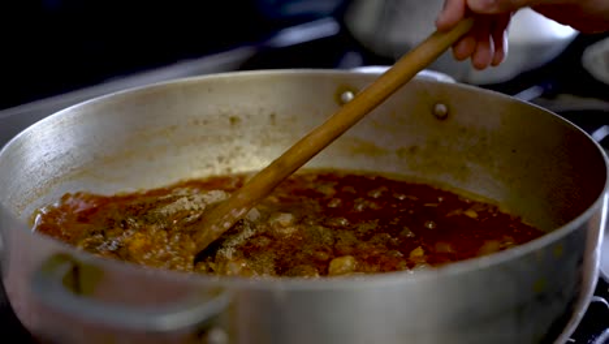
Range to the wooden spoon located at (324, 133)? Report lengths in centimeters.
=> ~69.5 centimeters
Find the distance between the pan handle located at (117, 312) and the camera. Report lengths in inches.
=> ~20.2 inches
